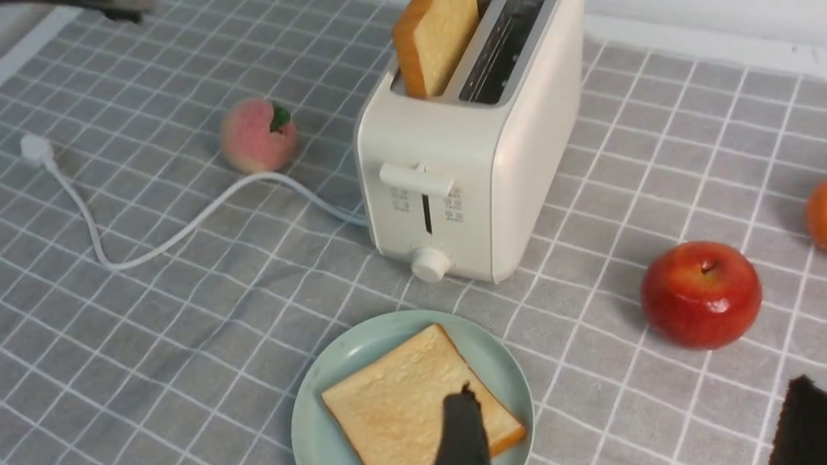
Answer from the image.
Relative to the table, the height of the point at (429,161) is 6.0 inches.
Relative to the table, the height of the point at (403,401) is 1.0 inches.
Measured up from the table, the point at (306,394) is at 0.6 inches.
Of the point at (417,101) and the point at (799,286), the point at (417,101) is higher.
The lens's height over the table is 19.5 inches.
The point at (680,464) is 0.0 inches above the table.
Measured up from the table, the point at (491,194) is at 5.2 inches.
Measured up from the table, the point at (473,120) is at 6.5 inches.
